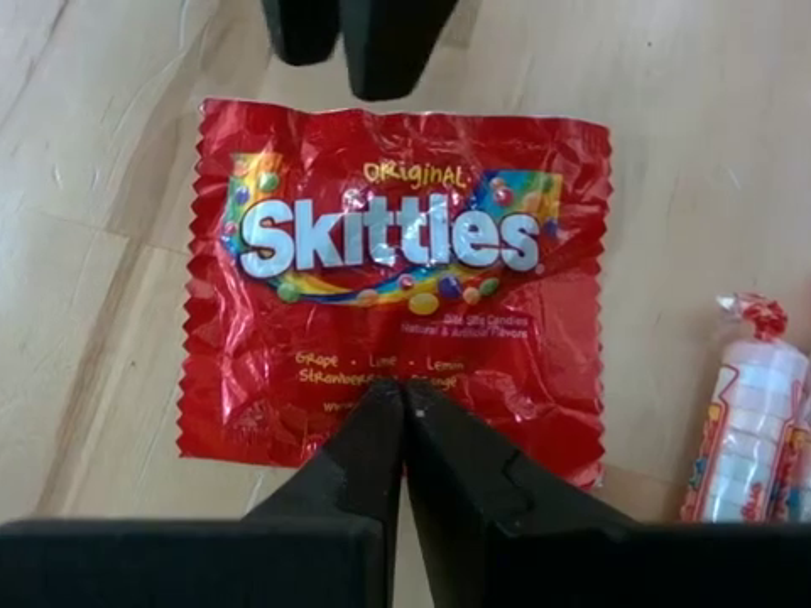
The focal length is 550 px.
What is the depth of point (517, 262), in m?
0.09
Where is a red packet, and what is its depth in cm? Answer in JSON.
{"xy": [399, 228], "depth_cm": 9.4}
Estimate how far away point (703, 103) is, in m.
0.10
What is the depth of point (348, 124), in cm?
9.6
